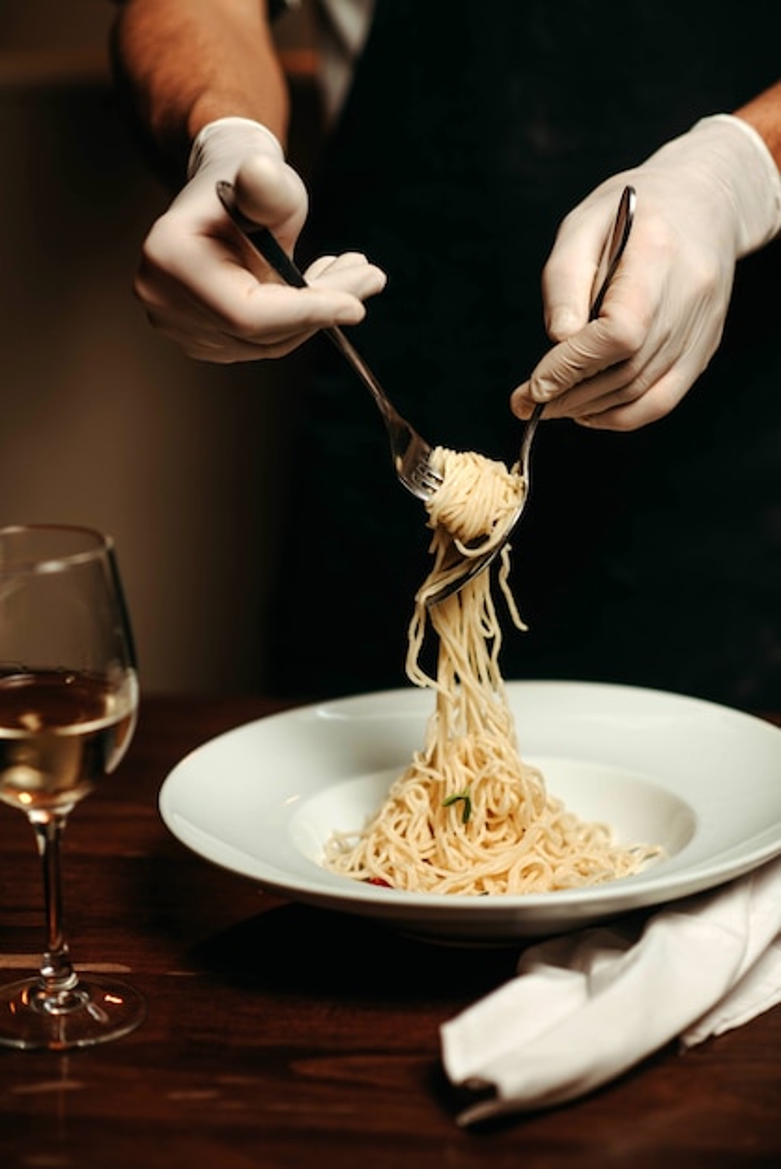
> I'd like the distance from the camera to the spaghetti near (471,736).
1065 millimetres.
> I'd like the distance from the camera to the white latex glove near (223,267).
999 millimetres.
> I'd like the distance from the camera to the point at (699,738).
1076 millimetres.
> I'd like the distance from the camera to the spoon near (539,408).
1042 millimetres.
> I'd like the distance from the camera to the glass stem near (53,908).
879 millimetres.
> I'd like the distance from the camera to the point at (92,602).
861 millimetres.
